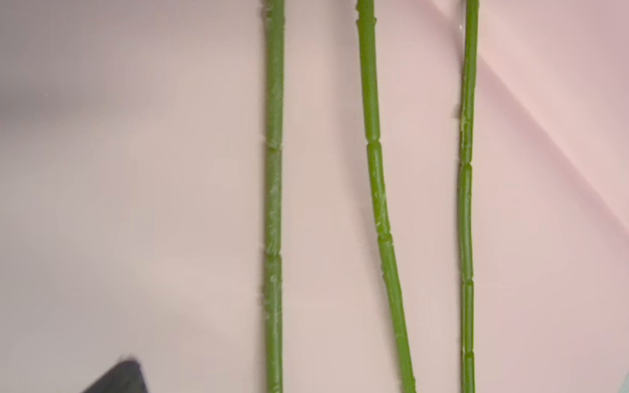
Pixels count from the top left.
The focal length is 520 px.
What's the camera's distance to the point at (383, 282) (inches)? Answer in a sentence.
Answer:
The camera is separated from the point at (383, 282) by 8.3 inches.
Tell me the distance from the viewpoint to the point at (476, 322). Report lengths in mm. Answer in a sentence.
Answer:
The range from the camera to the point at (476, 322) is 241 millimetres.
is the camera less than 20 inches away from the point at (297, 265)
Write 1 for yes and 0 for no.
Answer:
1
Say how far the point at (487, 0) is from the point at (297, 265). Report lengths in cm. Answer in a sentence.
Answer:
A straight line from the point at (487, 0) to the point at (297, 265) would be 11.8 centimetres long.
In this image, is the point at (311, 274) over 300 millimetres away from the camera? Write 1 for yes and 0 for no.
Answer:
0
